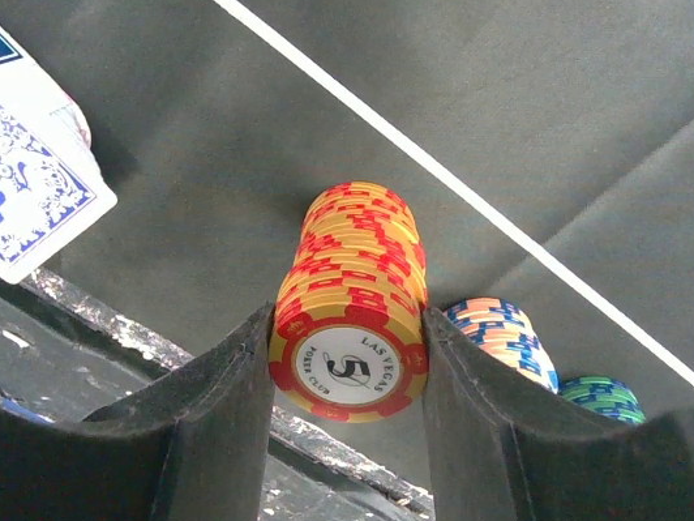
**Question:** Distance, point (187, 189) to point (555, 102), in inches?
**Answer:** About 4.9 inches.

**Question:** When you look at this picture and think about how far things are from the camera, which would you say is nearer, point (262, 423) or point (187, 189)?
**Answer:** Point (262, 423).

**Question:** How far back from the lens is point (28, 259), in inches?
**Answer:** About 7.1 inches.

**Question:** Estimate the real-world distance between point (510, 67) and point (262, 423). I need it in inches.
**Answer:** About 4.7 inches.

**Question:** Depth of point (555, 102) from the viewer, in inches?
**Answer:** About 6.0 inches.

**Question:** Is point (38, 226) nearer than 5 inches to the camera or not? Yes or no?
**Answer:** No.

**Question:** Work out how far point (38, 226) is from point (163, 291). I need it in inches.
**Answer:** About 2.0 inches.

